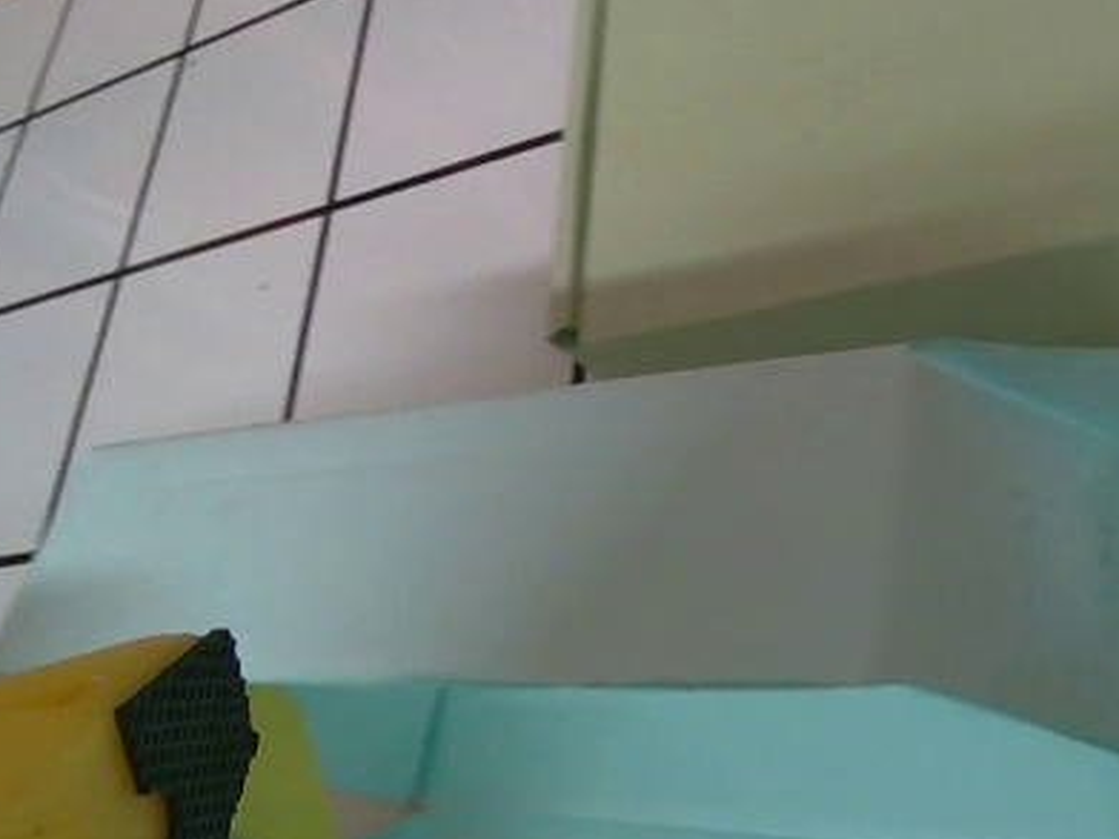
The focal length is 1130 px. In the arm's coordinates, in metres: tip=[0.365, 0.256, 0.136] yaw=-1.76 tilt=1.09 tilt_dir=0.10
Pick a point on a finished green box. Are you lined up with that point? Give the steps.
Finished green box: at (1034, 78)
Spot straight below the gripper: (1071, 827)
Offset right in the image ≈ 0.024 m (as if seen from straight overhead; perspective puts the point's pixel left of the landing spot)
Offset up in the image ≈ 0.118 m
Image right, in the arm's axes = (cos(yaw), sin(yaw)) = (cos(-1.76), sin(-1.76)) = (-0.188, -0.982)
Image up, in the arm's axes = (-sin(yaw), cos(yaw)) = (0.982, -0.188)
Move = offset right × image right + offset up × image up = 0.024 × (-0.188, -0.982) + 0.118 × (0.982, -0.188) = (0.111, -0.046) m
Goal = tip + move = (0.365, 0.256) + (0.111, -0.046) = (0.476, 0.210) m
Distance to move = √(0.111² + (-0.046)²) = 0.120 m
Lined up (within 0.02 m)? 0.120 ≥ 0.02, so no
